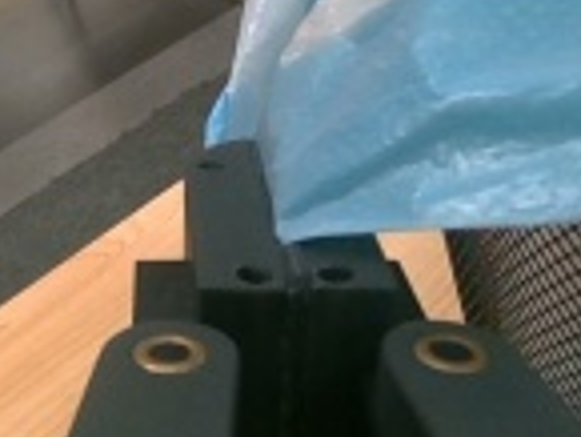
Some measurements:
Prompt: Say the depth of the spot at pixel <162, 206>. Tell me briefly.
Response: Looks like 52.5 cm.

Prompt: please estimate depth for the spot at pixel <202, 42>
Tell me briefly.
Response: Looks like 186.2 cm.

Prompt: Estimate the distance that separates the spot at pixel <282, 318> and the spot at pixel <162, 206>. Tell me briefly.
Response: Just about 45.0 cm.

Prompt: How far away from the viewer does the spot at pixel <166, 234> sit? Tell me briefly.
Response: Looks like 50.3 cm.

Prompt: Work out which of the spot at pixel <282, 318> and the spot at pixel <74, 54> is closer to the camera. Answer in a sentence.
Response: The spot at pixel <282, 318> is closest.

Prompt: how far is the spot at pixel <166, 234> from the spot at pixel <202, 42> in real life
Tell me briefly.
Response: approx 141.9 cm

